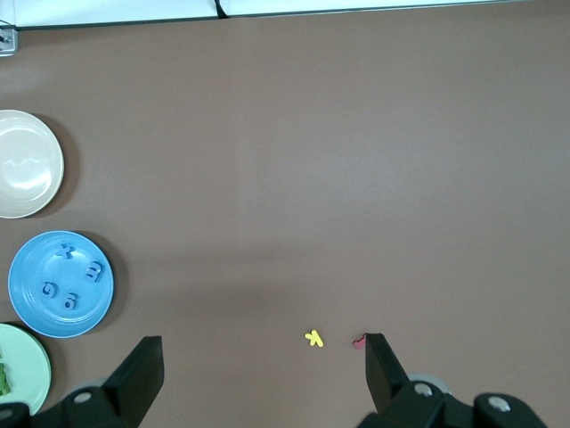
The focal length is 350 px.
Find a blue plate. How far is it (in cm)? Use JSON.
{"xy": [60, 278], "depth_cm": 64.6}
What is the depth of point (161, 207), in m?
0.640
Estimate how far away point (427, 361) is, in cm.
62.2
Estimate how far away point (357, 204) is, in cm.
62.3
